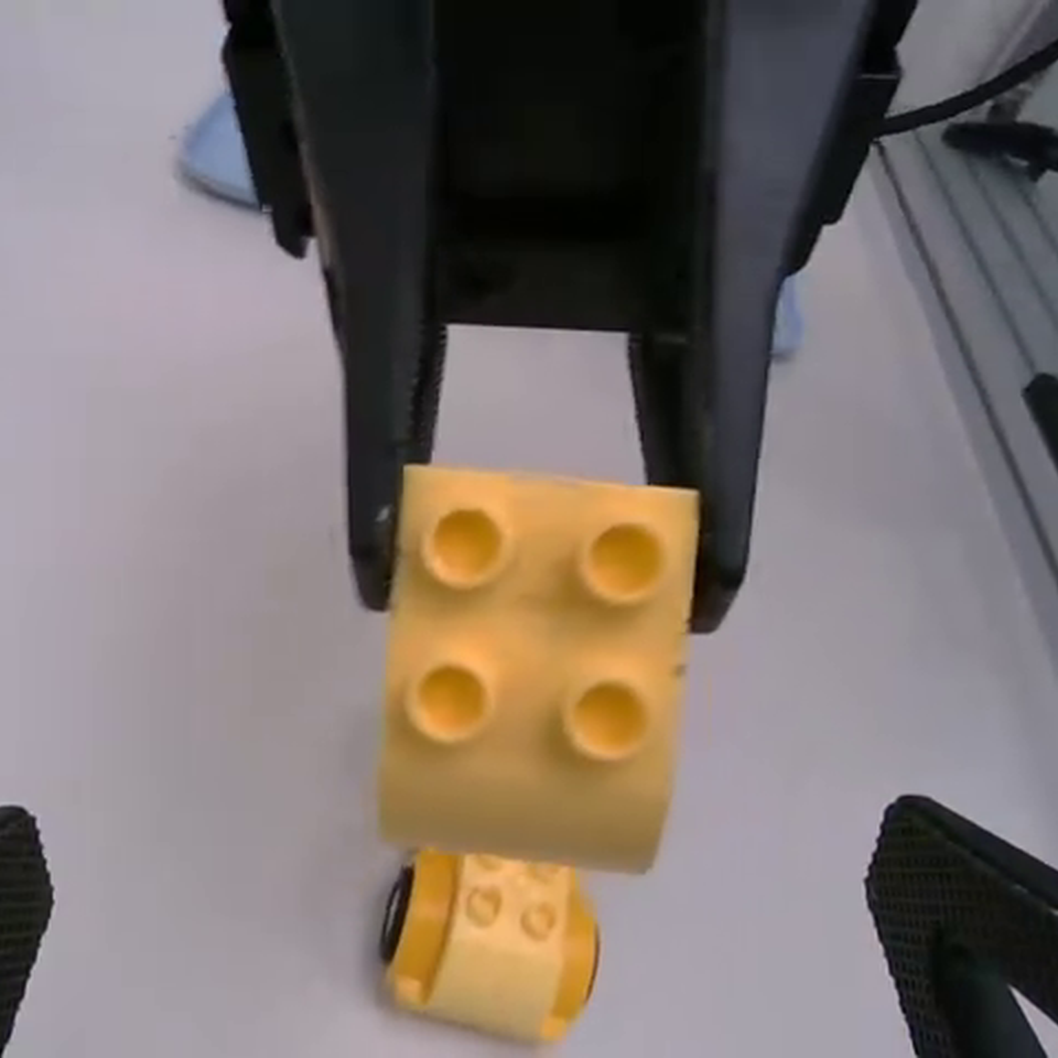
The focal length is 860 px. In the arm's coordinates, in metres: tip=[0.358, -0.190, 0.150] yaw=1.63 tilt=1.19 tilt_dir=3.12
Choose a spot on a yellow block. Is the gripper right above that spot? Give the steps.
Yellow block: at (541, 662)
Going straight down, the gripper lands at: (461, 849)
Offset right in the picture ≈ 0.005 m
Offset up in the picture ≈ 0.012 m
Picture right, in the arm's axes = (cos(yaw), sin(yaw)) = (cos(1.63), sin(1.63)) = (-0.059, 0.998)
Picture up, in the arm's axes = (-sin(yaw), cos(yaw)) = (-0.998, -0.059)
Move = offset right × picture right + offset up × picture up = 0.005 × (-0.059, 0.998) + 0.012 × (-0.998, -0.059) = (-0.012, 0.004) m
New position = tip + move = (0.358, -0.190) + (-0.012, 0.004) = (0.346, -0.186) m
Length of the move = √((-0.012)² + 0.004²) = 0.013 m
Lined up (within 0.02 m)? 0.013 < 0.02, so yes
